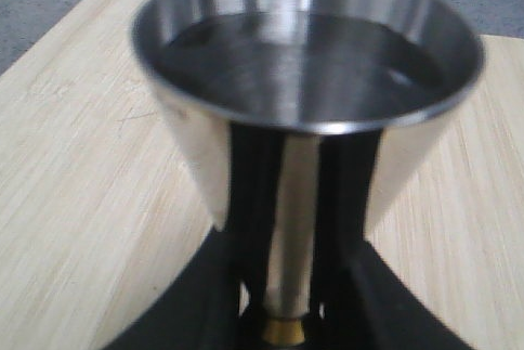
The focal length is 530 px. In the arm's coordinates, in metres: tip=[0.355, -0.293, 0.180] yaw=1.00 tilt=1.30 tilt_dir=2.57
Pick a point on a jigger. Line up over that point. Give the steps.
Jigger: pixel (306, 78)
Spot straight below the gripper: (279, 338)
Gap right in the image ~ 0.003 m
Gap up in the image ~ 0.016 m
Image right, in the arm's axes = (cos(yaw), sin(yaw)) = (cos(1.00), sin(1.00)) = (0.540, 0.841)
Image up, in the arm's axes = (-sin(yaw), cos(yaw)) = (-0.841, 0.540)
Move = gap right * image right + gap up * image up = 0.003 * (0.540, 0.841) + 0.016 * (-0.841, 0.540) = (-0.012, 0.011) m
New position = tip + move = (0.355, -0.293) + (-0.012, 0.011) = (0.343, -0.282) m
Distance to move = sqrt((-0.012)**2 + 0.011**2) = 0.016 m
Lined up before the move (within 0.02 m)? 0.016 < 0.02, so yes
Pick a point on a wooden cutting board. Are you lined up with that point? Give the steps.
Wooden cutting board: pixel (74, 217)
Spot straight below the gripper: (279, 338)
Gap right in the image ~ -0.073 m
Gap up in the image ~ 0.056 m
Image right, in the arm's axes = (cos(yaw), sin(yaw)) = (cos(1.00), sin(1.00)) = (0.540, 0.841)
Image up, in the arm's axes = (-sin(yaw), cos(yaw)) = (-0.841, 0.540)
Move = gap right * image right + gap up * image up = -0.073 * (0.540, 0.841) + 0.056 * (-0.841, 0.540) = (-0.087, -0.031) m
New position = tip + move = (0.355, -0.293) + (-0.087, -0.031) = (0.268, -0.324) m
Distance to move = sqrt((-0.087)**2 + (-0.031)**2) = 0.092 m
Lined up (within 0.02 m)? 0.092 >= 0.02, so no
